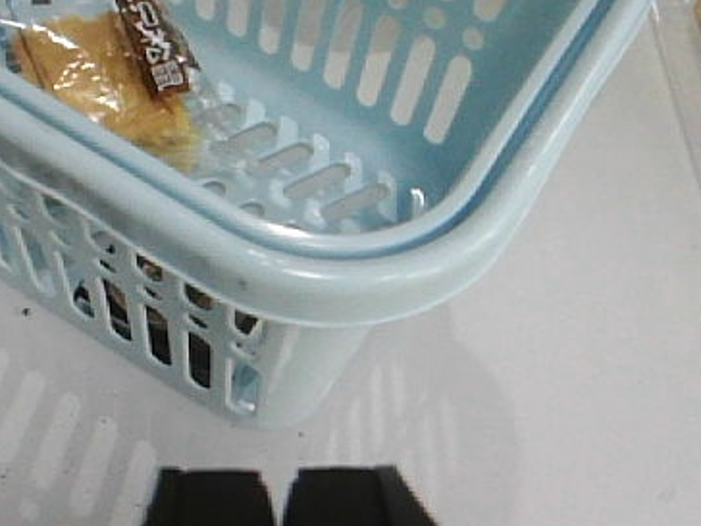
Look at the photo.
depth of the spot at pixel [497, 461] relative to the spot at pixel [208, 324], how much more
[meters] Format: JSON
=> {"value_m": 0.098}
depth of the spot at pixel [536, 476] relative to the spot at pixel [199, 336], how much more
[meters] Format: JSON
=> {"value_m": 0.087}
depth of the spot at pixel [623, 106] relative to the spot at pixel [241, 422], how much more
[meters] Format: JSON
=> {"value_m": 0.151}
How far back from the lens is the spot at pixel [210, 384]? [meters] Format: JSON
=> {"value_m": 0.376}
